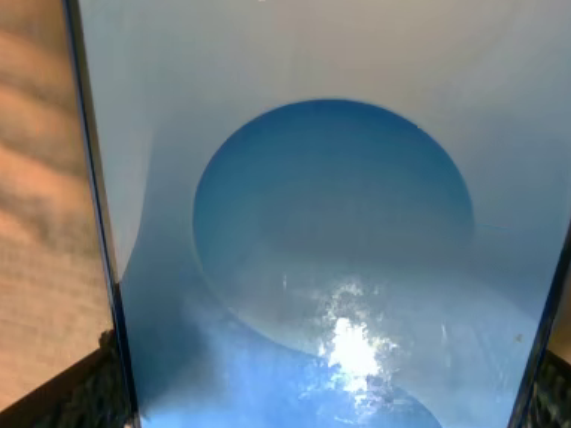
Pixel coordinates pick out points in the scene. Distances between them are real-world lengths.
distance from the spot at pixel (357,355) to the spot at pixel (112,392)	4.6 centimeters
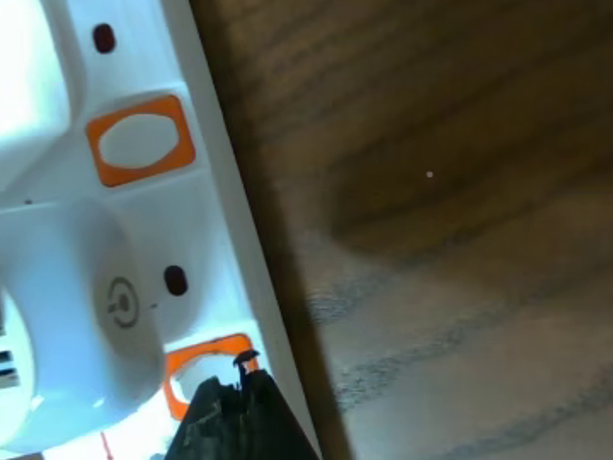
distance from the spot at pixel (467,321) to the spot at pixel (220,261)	5.6 centimeters
